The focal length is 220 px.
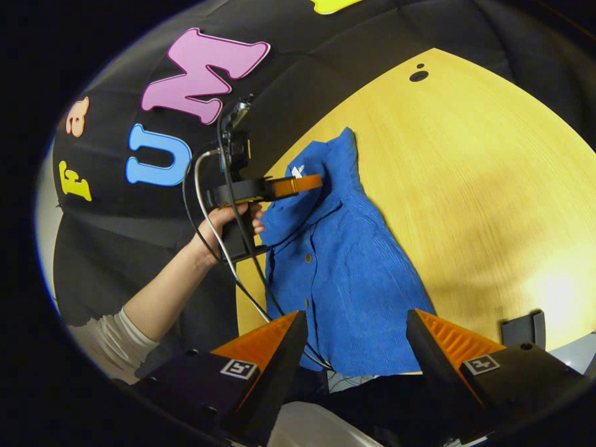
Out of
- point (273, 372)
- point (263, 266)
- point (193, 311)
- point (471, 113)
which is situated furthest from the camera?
point (193, 311)

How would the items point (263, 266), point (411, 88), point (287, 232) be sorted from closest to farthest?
point (411, 88) → point (287, 232) → point (263, 266)

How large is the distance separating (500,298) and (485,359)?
0.179 m

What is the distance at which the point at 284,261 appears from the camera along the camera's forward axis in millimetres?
544

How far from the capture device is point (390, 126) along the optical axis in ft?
1.218

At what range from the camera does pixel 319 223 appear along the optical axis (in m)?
0.458

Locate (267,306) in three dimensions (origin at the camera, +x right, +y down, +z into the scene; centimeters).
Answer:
(-9.9, 27.1, 57.9)

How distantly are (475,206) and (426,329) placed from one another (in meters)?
0.210

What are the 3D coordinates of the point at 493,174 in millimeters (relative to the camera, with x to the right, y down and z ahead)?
(250, -79, 184)

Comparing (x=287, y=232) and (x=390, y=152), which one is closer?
(x=390, y=152)

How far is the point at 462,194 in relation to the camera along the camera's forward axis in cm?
22.0

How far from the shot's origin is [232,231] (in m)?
0.316

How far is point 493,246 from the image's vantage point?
0.169m

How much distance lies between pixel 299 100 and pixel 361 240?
51.1 cm

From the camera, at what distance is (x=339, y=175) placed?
1.396 feet

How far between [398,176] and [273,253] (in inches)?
16.38

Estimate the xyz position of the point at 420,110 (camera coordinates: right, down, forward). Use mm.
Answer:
(224, -261, 314)

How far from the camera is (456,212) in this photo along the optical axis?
0.222m

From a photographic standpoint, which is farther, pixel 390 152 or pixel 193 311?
pixel 193 311

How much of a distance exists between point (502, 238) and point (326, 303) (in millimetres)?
319

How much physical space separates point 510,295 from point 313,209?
1.384ft

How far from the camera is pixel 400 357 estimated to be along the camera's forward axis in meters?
0.215
